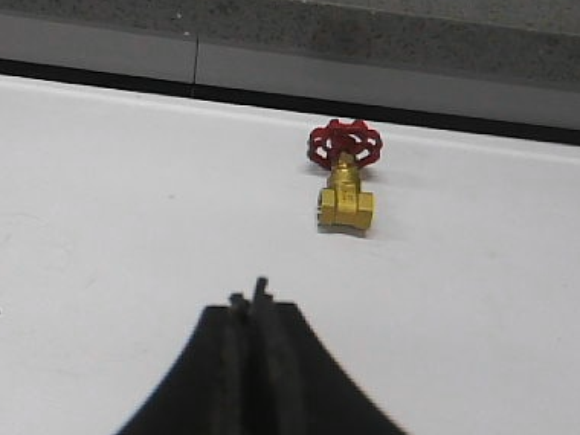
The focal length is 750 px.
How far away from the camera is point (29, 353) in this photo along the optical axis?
1.287 feet

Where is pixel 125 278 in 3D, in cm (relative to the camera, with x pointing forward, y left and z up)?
(43.9, 9.7, -3.6)

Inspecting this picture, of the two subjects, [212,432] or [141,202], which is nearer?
[212,432]

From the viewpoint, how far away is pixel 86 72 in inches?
22.70

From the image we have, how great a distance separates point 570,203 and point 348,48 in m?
0.20

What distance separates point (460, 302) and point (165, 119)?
0.827ft

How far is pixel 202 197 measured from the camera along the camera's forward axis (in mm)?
501

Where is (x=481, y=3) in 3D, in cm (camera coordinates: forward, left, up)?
(55.6, -14.1, 15.8)

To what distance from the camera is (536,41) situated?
1.774 ft

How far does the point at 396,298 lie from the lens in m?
0.46

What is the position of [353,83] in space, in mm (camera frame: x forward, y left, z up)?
(577, -49, 104)

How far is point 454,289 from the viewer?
473mm

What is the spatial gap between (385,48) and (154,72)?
0.18m

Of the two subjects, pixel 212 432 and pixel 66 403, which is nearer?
pixel 212 432

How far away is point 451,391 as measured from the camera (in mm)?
416

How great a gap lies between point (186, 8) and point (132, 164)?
12.0 cm

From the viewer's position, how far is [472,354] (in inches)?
17.22

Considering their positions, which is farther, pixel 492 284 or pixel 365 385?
pixel 492 284

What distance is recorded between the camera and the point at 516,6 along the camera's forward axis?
0.56m

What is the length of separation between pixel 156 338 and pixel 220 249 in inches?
3.11

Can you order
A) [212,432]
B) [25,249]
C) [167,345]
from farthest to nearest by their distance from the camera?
[25,249] > [167,345] > [212,432]

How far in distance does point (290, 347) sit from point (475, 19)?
48.0 centimetres

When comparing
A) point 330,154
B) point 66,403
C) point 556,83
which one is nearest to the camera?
point 66,403
